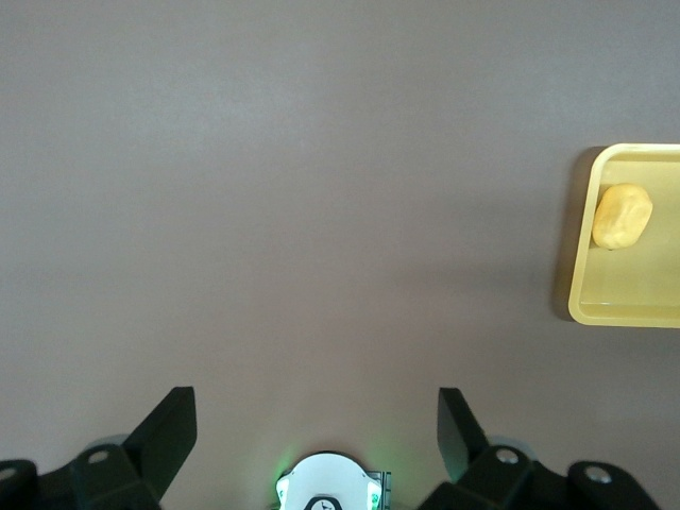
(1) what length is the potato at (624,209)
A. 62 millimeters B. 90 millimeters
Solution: B. 90 millimeters
